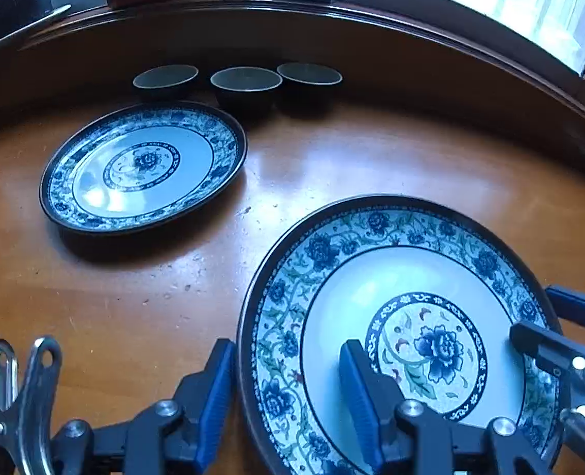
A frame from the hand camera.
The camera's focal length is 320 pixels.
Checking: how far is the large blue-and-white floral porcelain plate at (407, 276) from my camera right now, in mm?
155

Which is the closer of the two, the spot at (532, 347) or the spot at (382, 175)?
spot at (532, 347)

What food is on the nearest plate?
There is no food on the nearest plate; it is empty.

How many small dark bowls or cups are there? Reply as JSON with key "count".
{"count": 3}

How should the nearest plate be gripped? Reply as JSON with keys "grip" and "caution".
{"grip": "close the fingers gently on the rim and keep the plate level", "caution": "it may be breakable, so avoid knocking or dropping it"}

